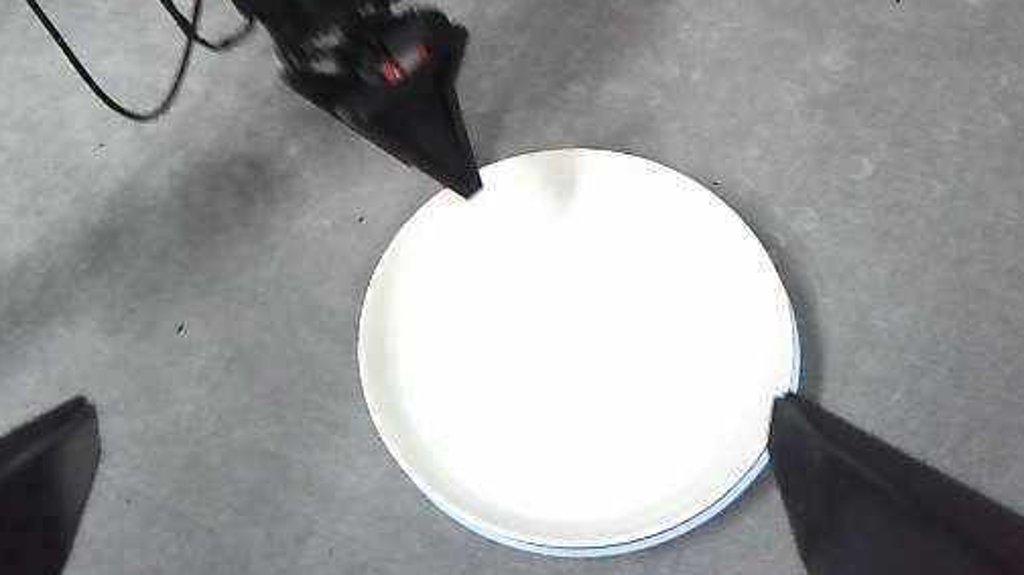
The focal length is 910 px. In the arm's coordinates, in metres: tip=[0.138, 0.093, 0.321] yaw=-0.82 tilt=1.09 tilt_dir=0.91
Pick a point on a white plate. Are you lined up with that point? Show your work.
White plate: pixel (576, 330)
Where the gripper would land if lowered vertically: below the image
Gap right in the image ≈ -0.013 m
Gap up in the image ≈ 0.191 m
Image right, in the arm's axes = (cos(yaw), sin(yaw)) = (cos(-0.82), sin(-0.82)) = (0.682, -0.731)
Image up, in the arm's axes = (-sin(yaw), cos(yaw)) = (0.731, 0.682)
Move = gap right × image right + gap up × image up = -0.013 × (0.682, -0.731) + 0.191 × (0.731, 0.682) = (0.131, 0.140) m
Goal = tip + move = (0.138, 0.093) + (0.131, 0.140) = (0.269, 0.233) m
Distance to move = √(0.131² + 0.140²) = 0.192 m
Lined up (within 0.02 m)? 0.192 ≥ 0.02, so no
